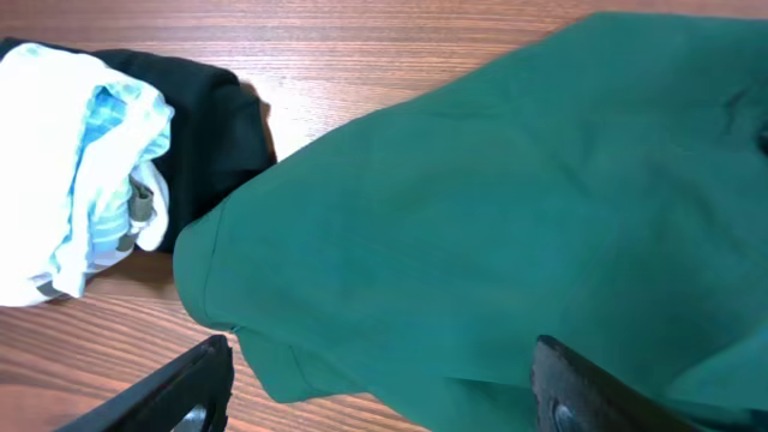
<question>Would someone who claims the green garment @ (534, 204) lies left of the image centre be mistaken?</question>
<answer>Yes</answer>
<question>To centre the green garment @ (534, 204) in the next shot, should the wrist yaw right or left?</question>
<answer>Right</answer>
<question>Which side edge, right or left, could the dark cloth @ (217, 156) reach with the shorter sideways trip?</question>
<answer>Left</answer>
